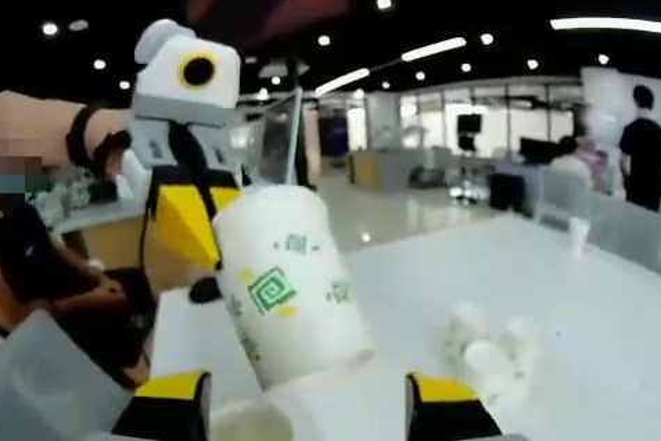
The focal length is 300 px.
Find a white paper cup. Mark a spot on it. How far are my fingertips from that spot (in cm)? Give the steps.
Where the fingertips would meet: at (329, 365), depth ≈ 12.8 cm
White paper cup: at (287, 293), depth ≈ 11.4 cm
Ahead = object depth - fingertip depth = 11.4 - 12.8 = -1.4 cm
Right of the fingertips ≈ -1.8 cm
Down from the fingertips ≈ -3.7 cm
Distance = sqrt(ahead^2 + right^2 + down^2) = sqrt((-1.4)^2 + (-1.8)^2 + (-3.7)^2) = 4.3 cm
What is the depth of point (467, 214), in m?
3.622
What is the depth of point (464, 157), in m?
4.129
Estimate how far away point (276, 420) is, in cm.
19.2
